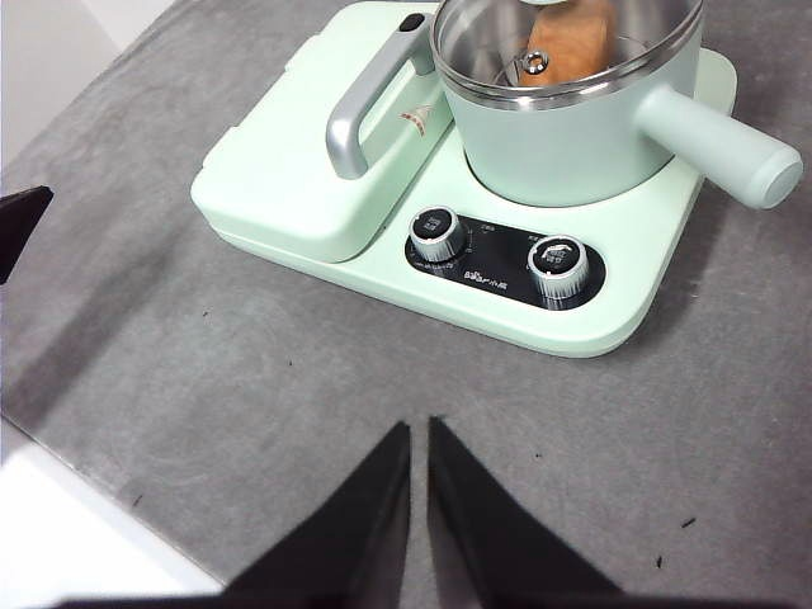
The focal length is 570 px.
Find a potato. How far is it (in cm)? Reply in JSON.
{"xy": [572, 39], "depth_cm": 33.2}
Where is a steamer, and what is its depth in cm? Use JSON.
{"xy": [572, 138], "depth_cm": 32.0}
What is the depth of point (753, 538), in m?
0.289
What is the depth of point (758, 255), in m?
0.370
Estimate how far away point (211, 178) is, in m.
0.448
